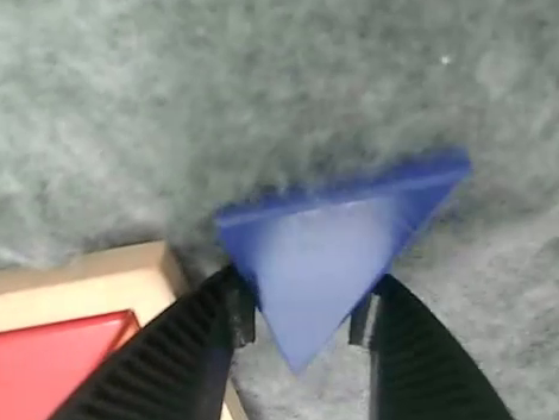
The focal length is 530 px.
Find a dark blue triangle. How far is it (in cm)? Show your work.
Position in the image: (327, 239)
Edges: (256, 292), (467, 174)
Apparent size = √((467 - 256)² + (292 - 174)²) = 242 px
Physical size ≈ 4.8 cm
Distance from the camera = focal length × physical size / apparent size = 530 × 4.8 / 242 = 10.5 cm
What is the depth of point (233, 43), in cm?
8.9
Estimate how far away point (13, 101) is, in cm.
9.4
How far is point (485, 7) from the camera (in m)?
0.086
